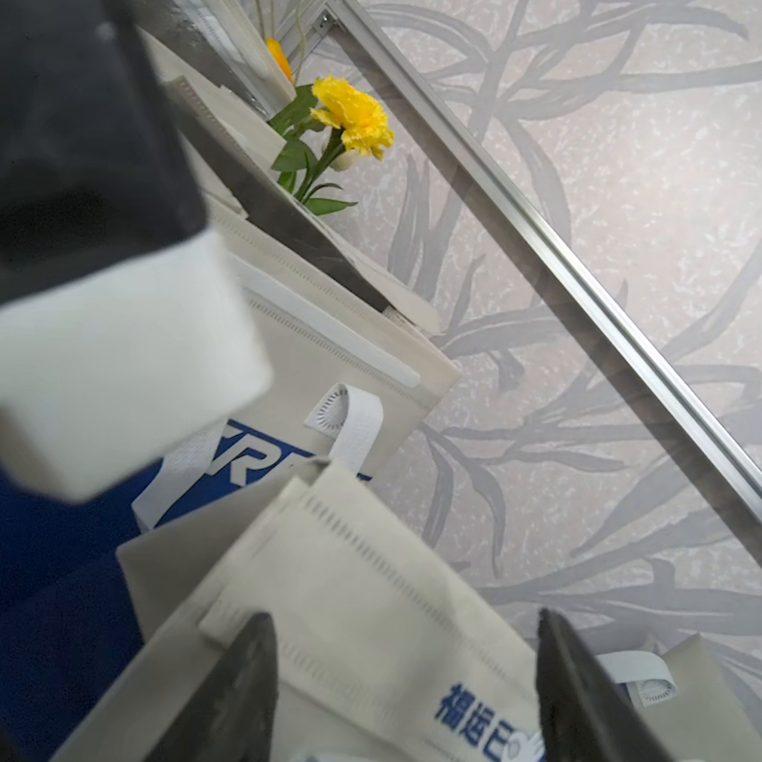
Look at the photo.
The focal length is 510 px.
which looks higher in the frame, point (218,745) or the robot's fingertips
the robot's fingertips

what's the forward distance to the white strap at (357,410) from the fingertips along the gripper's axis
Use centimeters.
16.8

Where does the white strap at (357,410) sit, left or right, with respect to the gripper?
left

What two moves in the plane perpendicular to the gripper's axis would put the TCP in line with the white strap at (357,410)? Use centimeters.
2.7 left and 6.5 down

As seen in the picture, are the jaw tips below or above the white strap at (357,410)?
below

